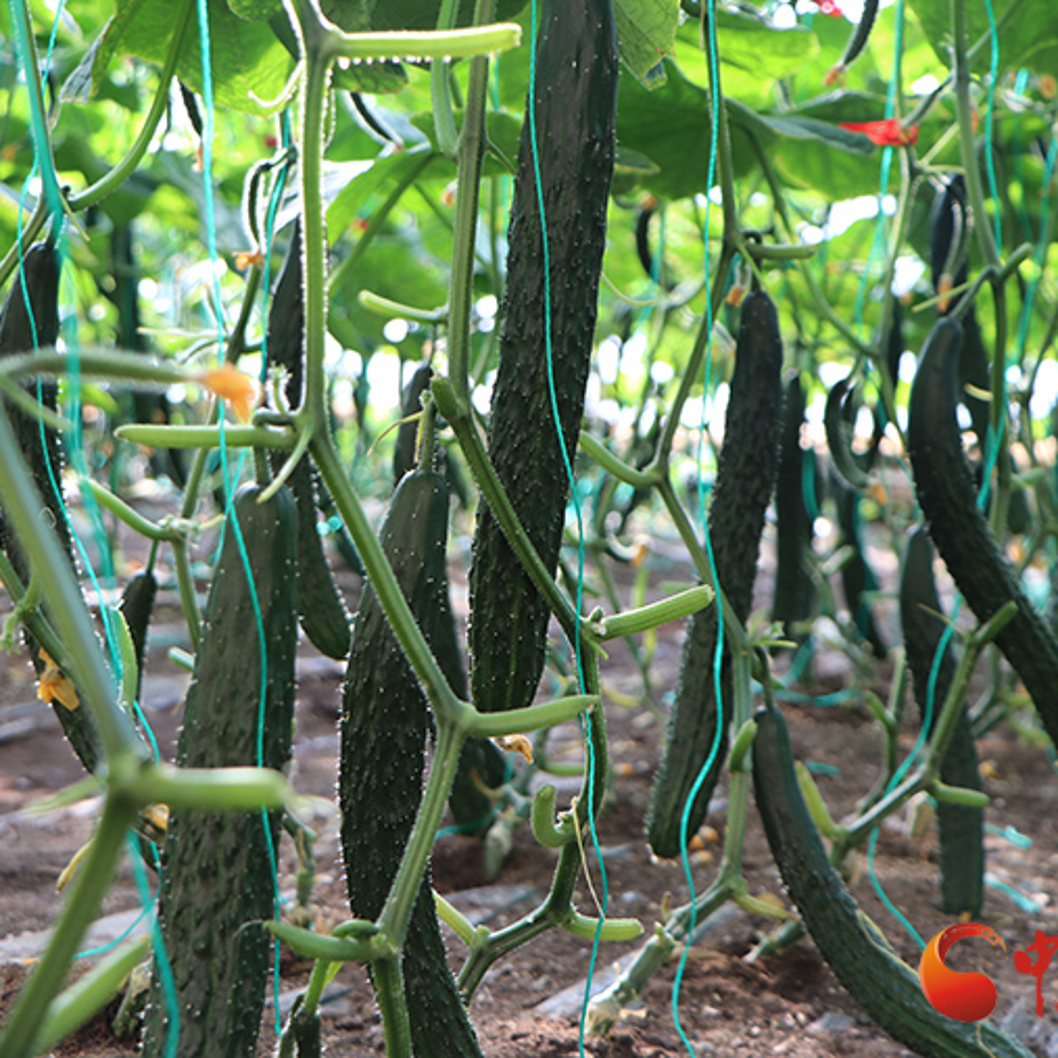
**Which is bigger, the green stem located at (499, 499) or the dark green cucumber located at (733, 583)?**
the dark green cucumber

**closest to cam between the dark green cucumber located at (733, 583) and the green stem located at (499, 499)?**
the green stem

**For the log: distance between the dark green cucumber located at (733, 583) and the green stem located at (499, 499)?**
0.296 metres

